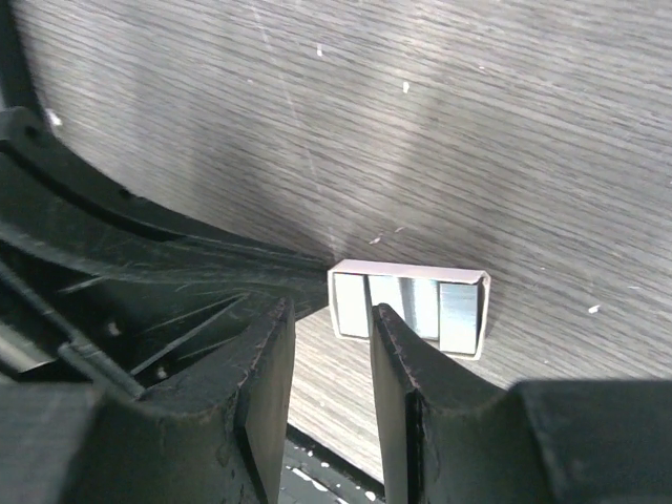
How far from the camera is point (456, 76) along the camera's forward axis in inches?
5.59

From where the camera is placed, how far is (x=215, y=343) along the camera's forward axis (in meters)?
0.176

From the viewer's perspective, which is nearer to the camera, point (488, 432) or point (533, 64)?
point (488, 432)

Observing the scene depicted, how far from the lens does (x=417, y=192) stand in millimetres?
160

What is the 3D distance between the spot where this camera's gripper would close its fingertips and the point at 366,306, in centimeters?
2.8

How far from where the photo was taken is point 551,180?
138 millimetres

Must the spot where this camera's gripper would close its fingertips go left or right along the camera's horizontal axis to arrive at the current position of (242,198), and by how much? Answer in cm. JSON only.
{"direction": "left", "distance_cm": 3.9}

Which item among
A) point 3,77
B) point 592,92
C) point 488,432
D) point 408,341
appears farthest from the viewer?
point 3,77

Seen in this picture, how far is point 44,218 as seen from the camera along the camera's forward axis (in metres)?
0.119

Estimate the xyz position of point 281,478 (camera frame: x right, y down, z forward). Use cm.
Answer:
(-3.0, 12.6, 25.0)

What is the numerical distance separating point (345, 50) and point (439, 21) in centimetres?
3.3

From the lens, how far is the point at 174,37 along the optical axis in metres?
0.188

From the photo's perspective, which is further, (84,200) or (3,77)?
(3,77)

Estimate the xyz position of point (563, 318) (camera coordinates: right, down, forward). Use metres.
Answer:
(0.076, 0.022, 0.150)

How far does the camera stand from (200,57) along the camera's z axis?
0.607ft

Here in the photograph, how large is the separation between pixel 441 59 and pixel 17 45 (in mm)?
216

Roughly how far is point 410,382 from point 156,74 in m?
0.180

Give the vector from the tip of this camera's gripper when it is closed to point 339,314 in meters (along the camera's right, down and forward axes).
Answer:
(0.003, 0.005, 0.033)

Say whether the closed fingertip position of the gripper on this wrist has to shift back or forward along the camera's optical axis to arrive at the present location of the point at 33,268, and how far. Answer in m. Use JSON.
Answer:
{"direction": "back", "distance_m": 0.026}

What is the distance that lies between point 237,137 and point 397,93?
72 millimetres

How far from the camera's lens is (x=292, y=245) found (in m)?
0.195

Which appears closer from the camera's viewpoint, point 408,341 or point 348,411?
point 408,341

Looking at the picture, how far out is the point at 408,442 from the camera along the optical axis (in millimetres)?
65

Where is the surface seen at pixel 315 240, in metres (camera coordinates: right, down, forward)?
(-0.008, -0.004, 0.188)

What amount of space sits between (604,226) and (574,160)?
2.2 cm

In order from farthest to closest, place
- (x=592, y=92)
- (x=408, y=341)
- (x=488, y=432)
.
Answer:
(x=592, y=92) → (x=408, y=341) → (x=488, y=432)

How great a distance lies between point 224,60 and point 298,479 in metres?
0.211
